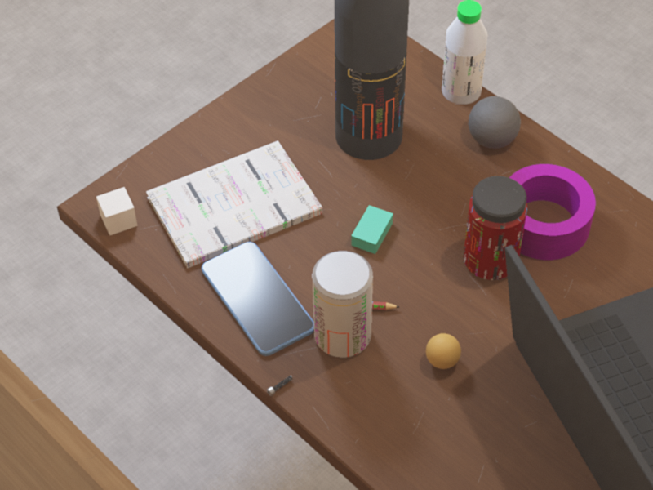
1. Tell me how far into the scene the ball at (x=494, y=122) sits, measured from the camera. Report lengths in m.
about 1.67m
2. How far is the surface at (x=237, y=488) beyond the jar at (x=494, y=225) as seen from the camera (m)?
about 0.71m
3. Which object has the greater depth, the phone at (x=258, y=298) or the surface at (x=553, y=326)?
the phone at (x=258, y=298)
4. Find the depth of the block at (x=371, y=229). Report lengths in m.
about 1.62m
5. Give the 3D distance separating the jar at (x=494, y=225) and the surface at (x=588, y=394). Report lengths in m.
about 0.28m
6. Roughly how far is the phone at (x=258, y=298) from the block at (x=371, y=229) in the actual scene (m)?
about 0.17m
